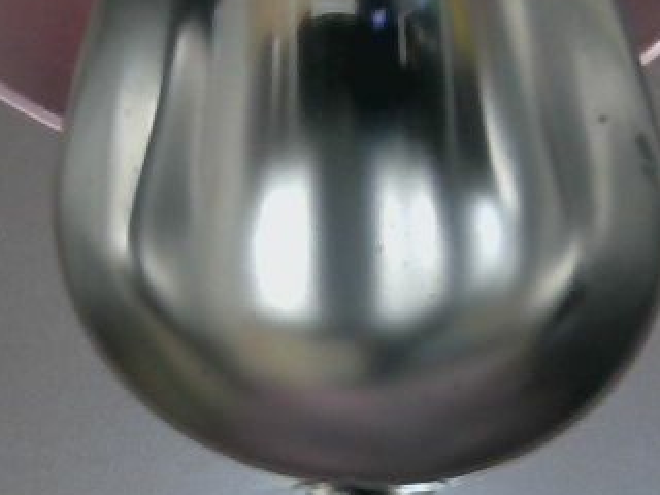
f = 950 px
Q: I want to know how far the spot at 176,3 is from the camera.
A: 12.1 centimetres or so.
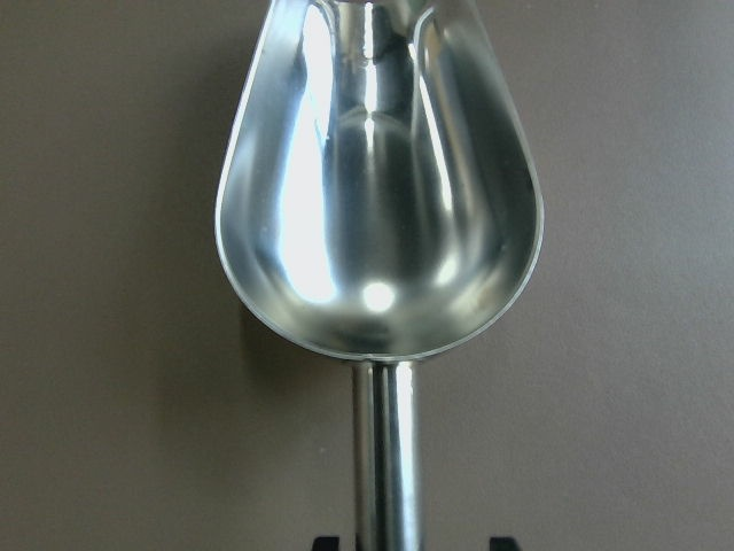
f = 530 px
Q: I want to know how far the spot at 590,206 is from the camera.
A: 20.2 centimetres or so.
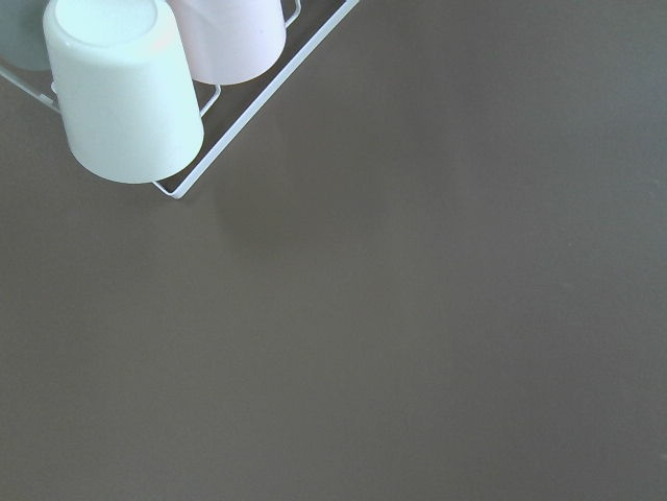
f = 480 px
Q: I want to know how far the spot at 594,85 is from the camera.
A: 45.8 centimetres or so.
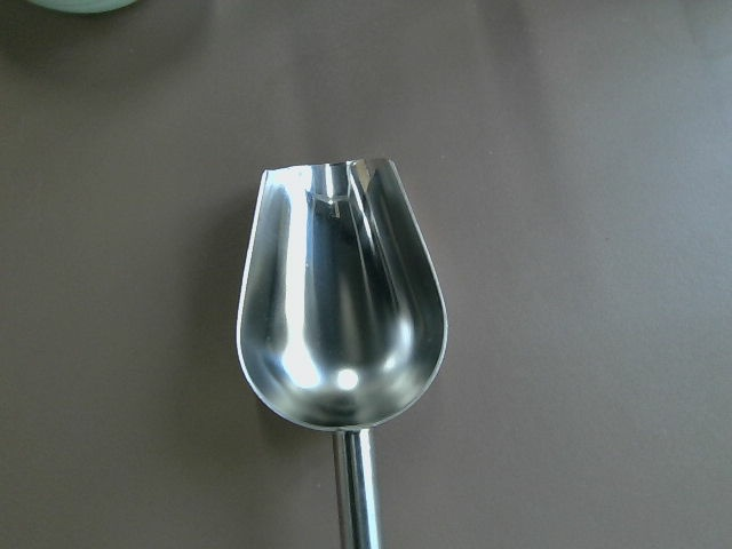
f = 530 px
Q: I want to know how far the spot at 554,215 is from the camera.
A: 29.6 centimetres or so.
